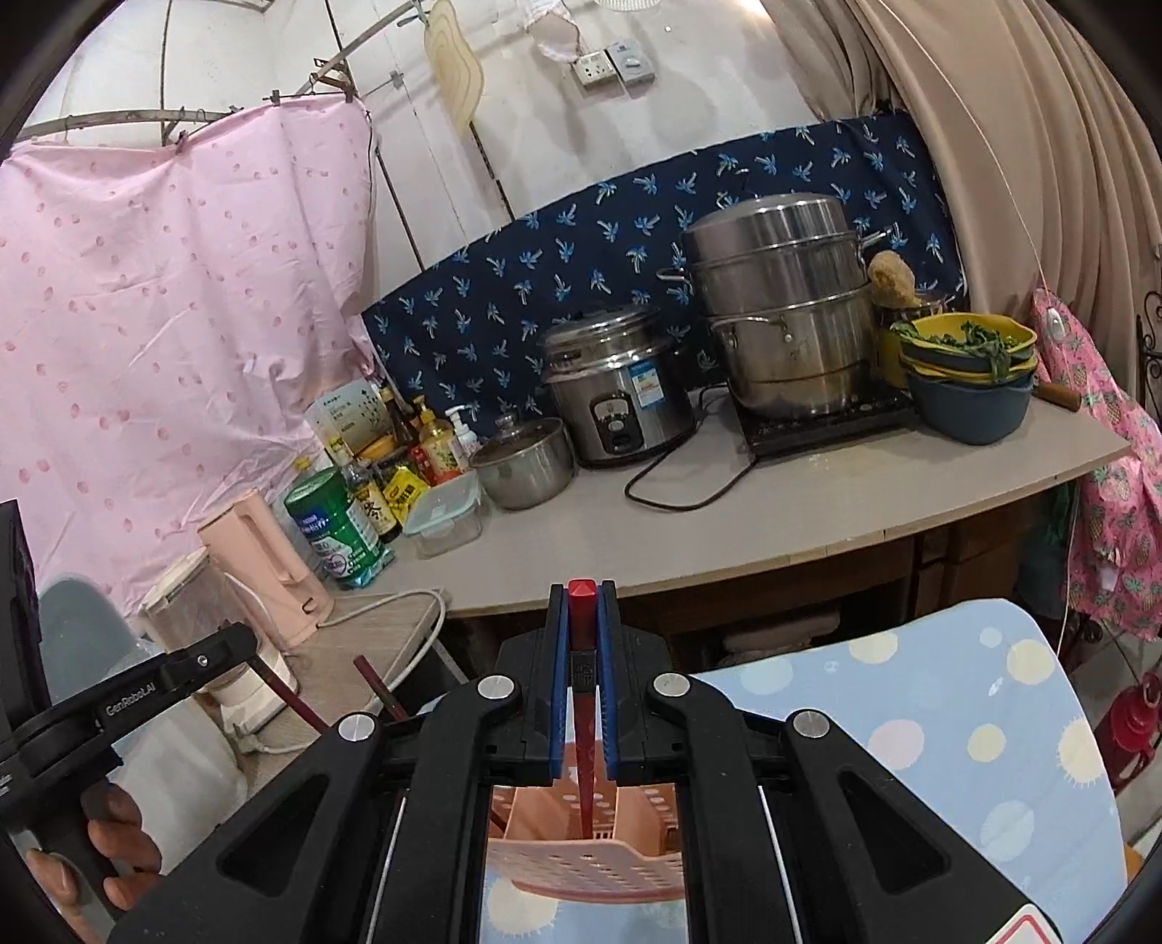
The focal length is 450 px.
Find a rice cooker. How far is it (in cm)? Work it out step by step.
Position in the image: (611, 375)
Endpoints: (597, 311), (635, 460)
Size in pixels = √((635 − 597)² + (460 − 311)²) = 154 px
Real size ≈ 26.4 cm
Depth = focal length × real size / size in pixels = 450 × 26.4 / 154 = 77.1 cm
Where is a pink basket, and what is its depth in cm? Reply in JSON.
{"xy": [631, 860], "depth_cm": 16.9}
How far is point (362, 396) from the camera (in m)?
1.05
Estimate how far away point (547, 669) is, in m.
0.09
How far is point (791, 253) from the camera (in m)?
0.48
